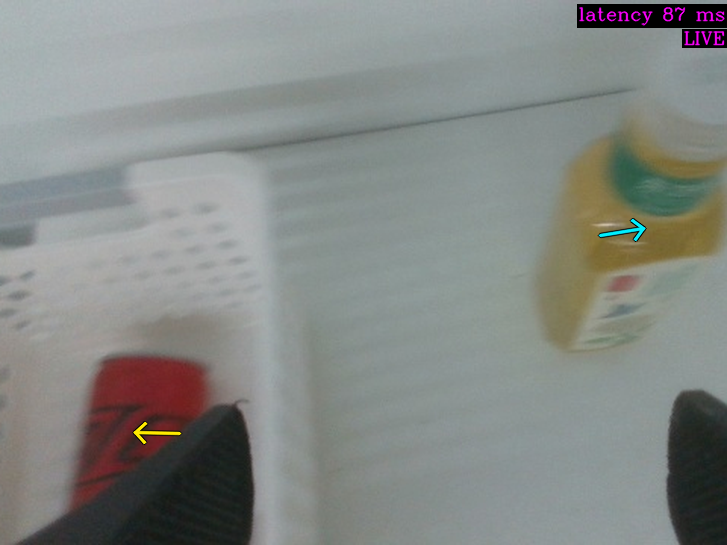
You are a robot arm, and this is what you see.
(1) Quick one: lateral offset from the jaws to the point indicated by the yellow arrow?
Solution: left by 5.4 inches
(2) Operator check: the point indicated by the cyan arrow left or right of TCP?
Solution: right
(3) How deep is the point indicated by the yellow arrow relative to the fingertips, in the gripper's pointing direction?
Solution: about 6.2 inches
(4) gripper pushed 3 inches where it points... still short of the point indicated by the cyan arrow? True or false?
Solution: true
